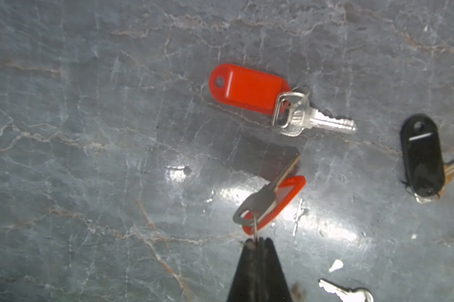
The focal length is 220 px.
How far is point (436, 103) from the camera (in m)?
0.137
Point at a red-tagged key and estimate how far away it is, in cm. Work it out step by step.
Position in the image: (244, 88)
Endpoints: (209, 79), (277, 96)
Apparent size = sqrt((277 - 209)^2 + (96 - 79)^2) = 70 px
Actual size ≈ 4.1 cm
Depth = focal length * actual size / apparent size = 220 * 4.1 / 70 = 12.9 cm
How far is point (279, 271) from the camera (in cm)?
7.4
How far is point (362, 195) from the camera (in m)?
0.146
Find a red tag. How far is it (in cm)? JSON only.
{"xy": [291, 186], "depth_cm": 14.2}
